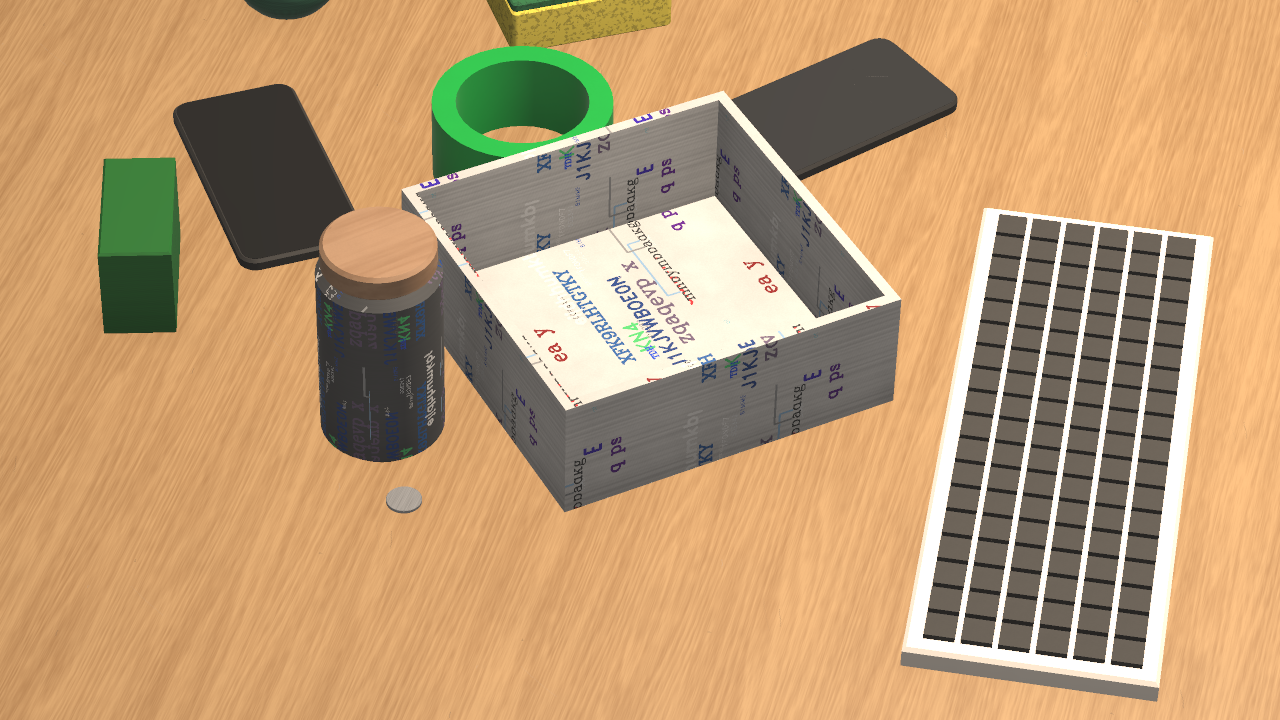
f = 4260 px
Work out how far the jar at column 380, row 334 is from the camera's viewpoint. Round it.
around 2.2 meters

Work out how far the phone at column 263, row 173 is from the camera's viewpoint. Round it.
around 2.4 meters

Work out how far the block at column 139, row 245 is from the camera's viewpoint. Round it.
around 2.3 meters

Work out how far point column 1272, row 430 is from the camera's viewpoint. Round it.
around 2.3 meters

Work out how far point column 103, row 698 is from the camera's viewpoint. Round it.
around 2.1 meters

Work out how far point column 626, row 233 is from the camera's viewpoint. Round it.
around 2.4 meters

does point column 77, row 577 sit further than 4 meters away from the lens
no

Tell me how far into the scene point column 1229, row 123 sits, measured from the camera. Round it.
around 2.5 meters

